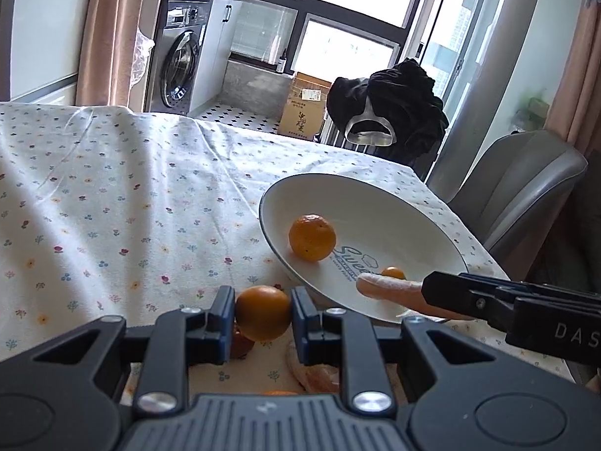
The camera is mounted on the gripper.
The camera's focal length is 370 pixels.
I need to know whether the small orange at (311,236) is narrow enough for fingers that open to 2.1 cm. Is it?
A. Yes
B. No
B
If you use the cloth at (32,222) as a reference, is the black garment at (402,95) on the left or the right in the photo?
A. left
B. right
B
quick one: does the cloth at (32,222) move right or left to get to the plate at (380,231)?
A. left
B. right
B
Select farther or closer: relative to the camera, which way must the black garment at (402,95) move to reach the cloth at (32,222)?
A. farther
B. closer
B
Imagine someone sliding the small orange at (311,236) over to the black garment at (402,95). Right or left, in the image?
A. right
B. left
A
